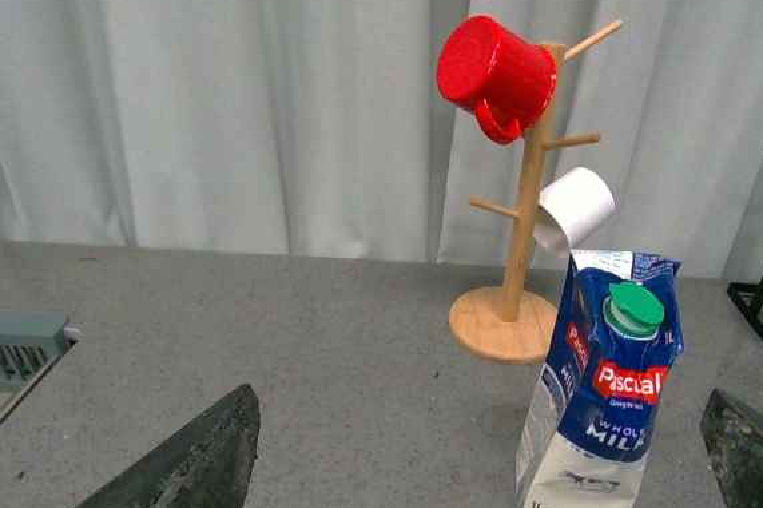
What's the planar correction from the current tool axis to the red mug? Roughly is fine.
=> right by 4 centimetres and up by 2 centimetres
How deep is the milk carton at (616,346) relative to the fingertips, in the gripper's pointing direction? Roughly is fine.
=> 16 centimetres
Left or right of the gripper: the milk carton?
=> right
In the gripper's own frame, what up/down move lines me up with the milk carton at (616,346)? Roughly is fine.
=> down by 10 centimetres
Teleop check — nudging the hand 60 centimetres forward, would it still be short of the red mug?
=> no
